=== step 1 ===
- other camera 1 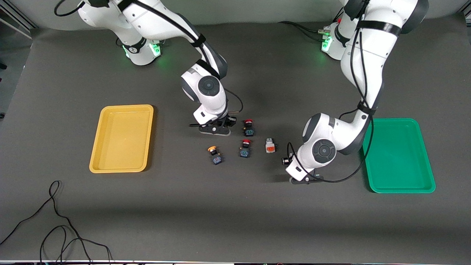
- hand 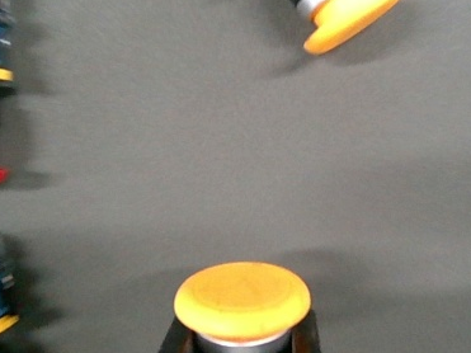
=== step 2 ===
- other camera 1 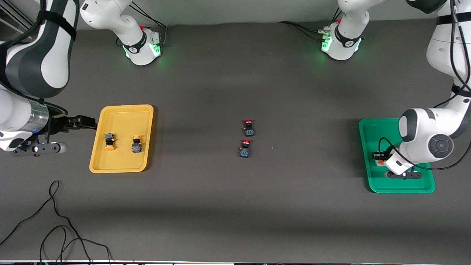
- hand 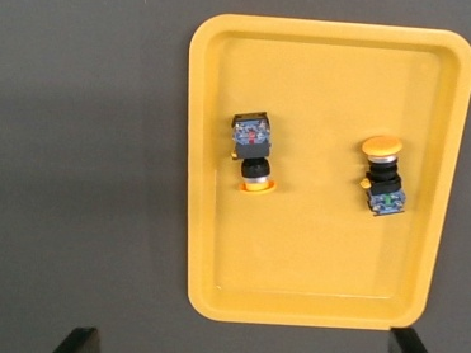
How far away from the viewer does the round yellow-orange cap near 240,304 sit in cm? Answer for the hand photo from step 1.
13.9 centimetres
